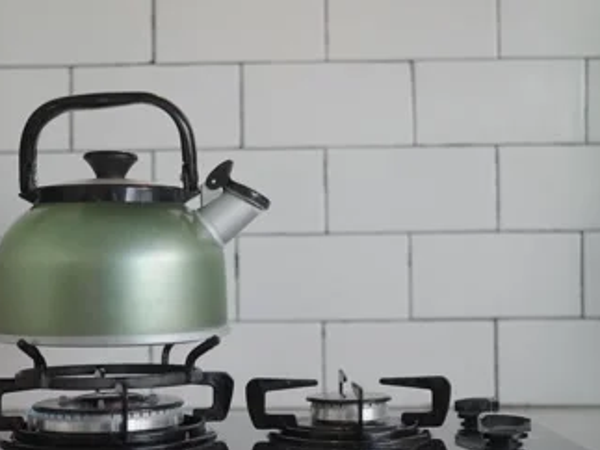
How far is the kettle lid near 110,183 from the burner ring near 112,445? 0.25 m.
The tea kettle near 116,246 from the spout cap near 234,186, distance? 0.16 m.
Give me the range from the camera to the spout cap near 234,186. 1.62 m.
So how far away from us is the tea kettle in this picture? 1.52 m.
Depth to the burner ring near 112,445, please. 1.50 m.
